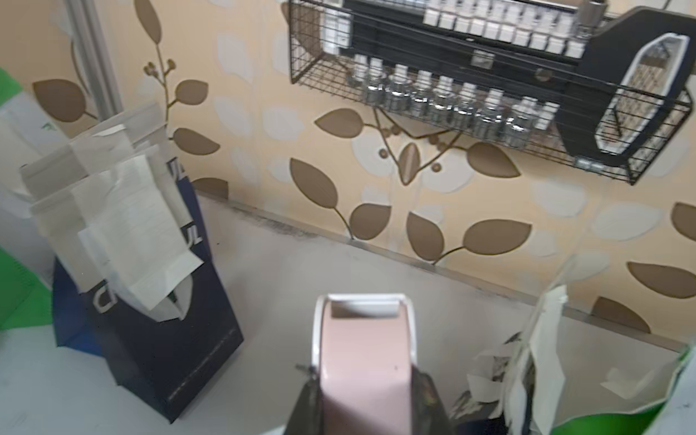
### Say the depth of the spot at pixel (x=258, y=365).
53.3cm

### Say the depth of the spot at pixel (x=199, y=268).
46.8cm

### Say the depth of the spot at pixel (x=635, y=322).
63.4cm

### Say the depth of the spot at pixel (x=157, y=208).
41.1cm

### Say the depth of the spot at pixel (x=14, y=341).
53.1cm

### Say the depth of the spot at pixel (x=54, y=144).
54.1cm

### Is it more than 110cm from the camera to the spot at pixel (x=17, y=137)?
nope

